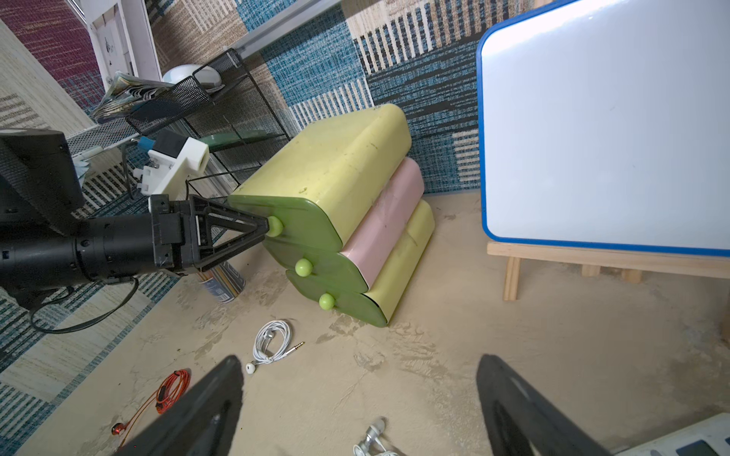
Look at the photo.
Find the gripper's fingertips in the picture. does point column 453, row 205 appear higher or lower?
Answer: higher
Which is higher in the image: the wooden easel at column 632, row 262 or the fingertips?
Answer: the wooden easel at column 632, row 262
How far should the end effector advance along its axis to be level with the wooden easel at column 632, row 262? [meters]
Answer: 0.137 m
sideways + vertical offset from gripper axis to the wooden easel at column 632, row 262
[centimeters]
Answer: 24.9 cm to the right; 4.5 cm down
